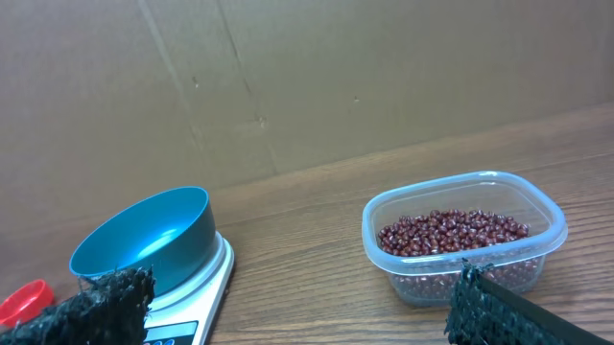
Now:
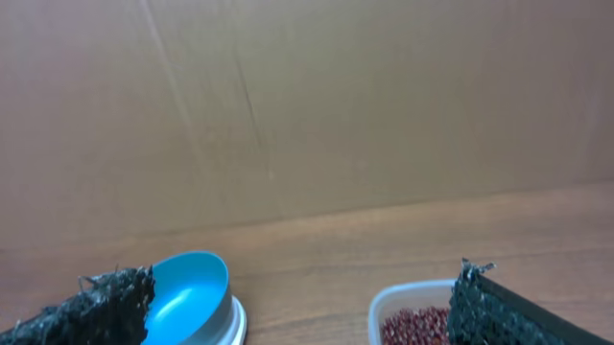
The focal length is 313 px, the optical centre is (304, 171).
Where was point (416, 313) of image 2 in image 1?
[418, 218]
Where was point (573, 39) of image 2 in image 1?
out of view
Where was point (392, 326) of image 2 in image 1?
[391, 231]
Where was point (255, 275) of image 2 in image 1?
[247, 221]
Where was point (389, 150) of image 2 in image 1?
[383, 84]
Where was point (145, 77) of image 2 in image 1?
[124, 25]
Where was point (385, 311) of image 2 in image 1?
[381, 217]
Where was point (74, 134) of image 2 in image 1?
[58, 97]
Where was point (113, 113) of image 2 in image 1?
[96, 69]
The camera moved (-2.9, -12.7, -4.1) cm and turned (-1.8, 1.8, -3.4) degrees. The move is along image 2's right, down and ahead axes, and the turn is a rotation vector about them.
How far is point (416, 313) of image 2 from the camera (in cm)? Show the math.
In image 1: (418, 218)
Lens distortion: small
With the camera's turn undone = (418, 218) rotated by (1.8, -1.8, 3.4) degrees = (404, 214)
Disparity in y = 214 − 313 = -99 px
Pixels from centre = 214 − 171 = 43 px
Depth = (focal length × move down − pixels from centre × move ahead) ÷ disparity = (313 × (-12.7) − 43 × (-4.1)) ÷ (-99) = (-3975.1 − (-176.3)) ÷ (-99) = -3798.8 ÷ (-99) = 38.4 cm
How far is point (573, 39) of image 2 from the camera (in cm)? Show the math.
In image 1: out of view, so can't triangulate
Depth ≈ 48.5 cm
